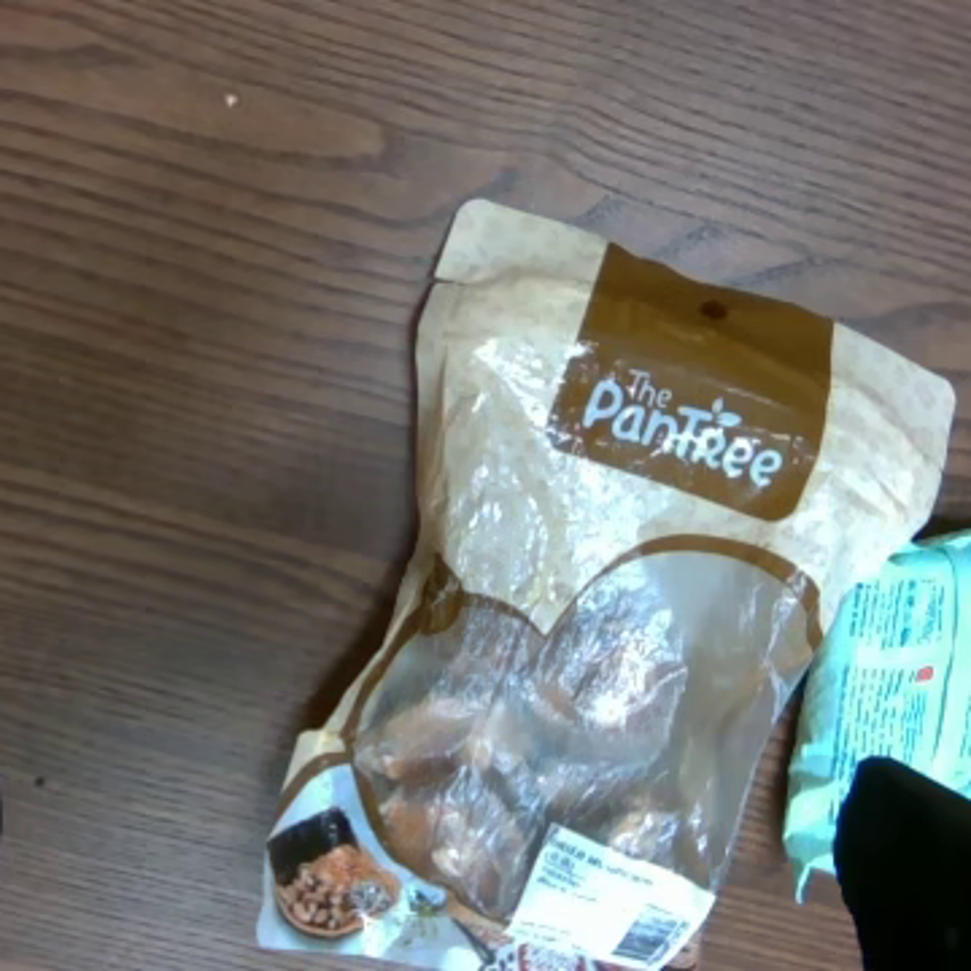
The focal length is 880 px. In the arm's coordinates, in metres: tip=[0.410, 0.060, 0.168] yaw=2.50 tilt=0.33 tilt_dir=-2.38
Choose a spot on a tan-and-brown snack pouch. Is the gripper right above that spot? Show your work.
Tan-and-brown snack pouch: at (683, 440)
Where the gripper would land: (370, 523)
Gap right in the image ≈ 0.082 m
Gap up in the image ≈ 0.029 m
Image right, in the arm's axes = (cos(yaw), sin(yaw)) = (cos(2.50), sin(2.50)) = (-0.801, 0.598)
Image up, in the arm's axes = (-sin(yaw), cos(yaw)) = (-0.598, -0.801)
Move = gap right × image right + gap up × image up = 0.082 × (-0.801, 0.598) + 0.029 × (-0.598, -0.801) = (-0.083, 0.026) m
Target = tip + move = (0.410, 0.060) + (-0.083, 0.026) = (0.327, 0.086) m
Distance to move = √((-0.083)² + 0.026²) = 0.087 m
Lined up (within 0.02 m)? 0.087 ≥ 0.02, so no
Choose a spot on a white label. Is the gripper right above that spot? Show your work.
White label: at (610, 907)
Where the gripper would land: (370, 523)
Gap right in the image ≈ 0.069 m
Gap up in the image ≈ -0.104 m
Image right, in the arm's axes = (cos(yaw), sin(yaw)) = (cos(2.50), sin(2.50)) = (-0.801, 0.598)
Image up, in the arm's axes = (-sin(yaw), cos(yaw)) = (-0.598, -0.801)
Move = gap right × image right + gap up × image up = 0.069 × (-0.801, 0.598) + (-0.104) × (-0.598, -0.801) = (0.007, 0.125) m
Target = tip + move = (0.410, 0.060) + (0.007, 0.125) = (0.417, 0.185) m
Distance to move = √(0.007² + 0.125²) = 0.125 m
Lined up (within 0.02 m)? 0.125 ≥ 0.02, so no
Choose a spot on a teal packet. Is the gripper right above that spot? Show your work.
Teal packet: at (939, 670)
Where the gripper would land: (370, 523)
Gap right in the image ≈ 0.167 m
Gap up in the image ≈ -0.038 m
Image right, in the arm's axes = (cos(yaw), sin(yaw)) = (cos(2.50), sin(2.50)) = (-0.801, 0.598)
Image up, in the arm's axes = (-sin(yaw), cos(yaw)) = (-0.598, -0.801)
Move = gap right × image right + gap up × image up = 0.167 × (-0.801, 0.598) + (-0.038) × (-0.598, -0.801) = (-0.111, 0.130) m
Target = tip + move = (0.410, 0.060) + (-0.111, 0.130) = (0.299, 0.190) m
Distance to move = √((-0.111)² + 0.130²) = 0.171 m
Lined up (within 0.02 m)? 0.171 ≥ 0.02, so no
